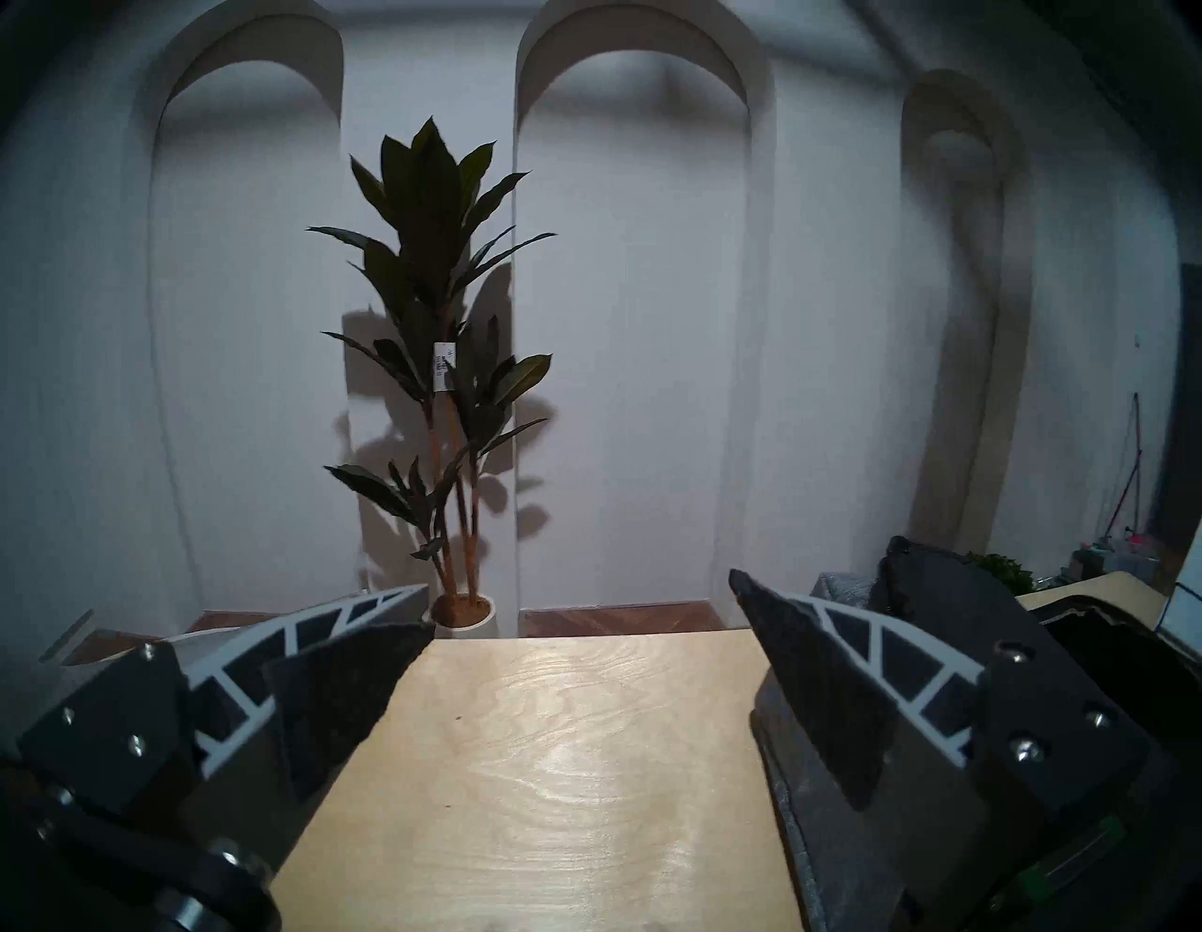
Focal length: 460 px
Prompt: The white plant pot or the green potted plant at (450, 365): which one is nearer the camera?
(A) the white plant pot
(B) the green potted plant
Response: B

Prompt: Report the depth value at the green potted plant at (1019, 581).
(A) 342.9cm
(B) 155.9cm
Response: B

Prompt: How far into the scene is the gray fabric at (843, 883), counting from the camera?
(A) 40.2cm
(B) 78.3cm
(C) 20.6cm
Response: C

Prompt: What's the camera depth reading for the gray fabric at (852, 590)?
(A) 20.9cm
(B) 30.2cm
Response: B

